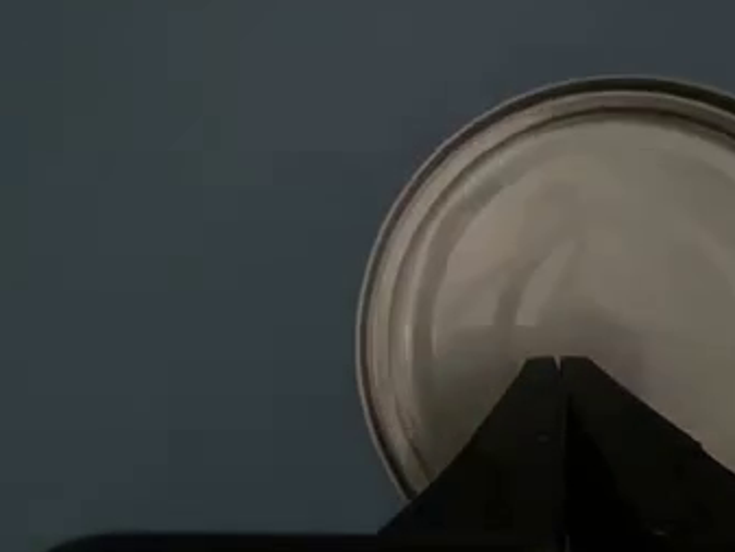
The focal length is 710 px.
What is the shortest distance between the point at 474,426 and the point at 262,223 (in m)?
0.063

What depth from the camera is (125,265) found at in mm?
164

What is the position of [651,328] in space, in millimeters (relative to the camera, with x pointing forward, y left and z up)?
(130, -55, -10)

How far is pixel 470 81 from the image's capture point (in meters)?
0.153

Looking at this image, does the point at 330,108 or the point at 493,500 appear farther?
the point at 330,108

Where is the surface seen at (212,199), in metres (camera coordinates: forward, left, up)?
(0.162, 0.033, 0.017)

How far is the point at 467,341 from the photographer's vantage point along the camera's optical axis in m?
0.139

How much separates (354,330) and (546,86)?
6.3cm

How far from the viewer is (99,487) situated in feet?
0.511

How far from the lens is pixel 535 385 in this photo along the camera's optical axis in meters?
0.091

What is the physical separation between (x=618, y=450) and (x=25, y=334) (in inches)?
5.42

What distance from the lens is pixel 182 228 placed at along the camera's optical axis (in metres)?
0.162

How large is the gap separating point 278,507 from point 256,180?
69mm

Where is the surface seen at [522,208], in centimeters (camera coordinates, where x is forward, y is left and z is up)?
(14.0, -3.1, 1.4)

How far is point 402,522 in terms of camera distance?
6.1cm

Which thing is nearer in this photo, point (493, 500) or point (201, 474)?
point (493, 500)

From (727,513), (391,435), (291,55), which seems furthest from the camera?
(291,55)

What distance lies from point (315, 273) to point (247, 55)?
53mm

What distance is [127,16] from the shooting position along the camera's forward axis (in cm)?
17.4

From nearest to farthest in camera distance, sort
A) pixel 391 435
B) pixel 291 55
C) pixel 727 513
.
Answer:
pixel 727 513, pixel 391 435, pixel 291 55

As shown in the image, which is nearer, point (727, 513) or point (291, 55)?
point (727, 513)

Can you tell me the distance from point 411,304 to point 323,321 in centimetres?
2.0

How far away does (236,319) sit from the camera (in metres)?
0.156
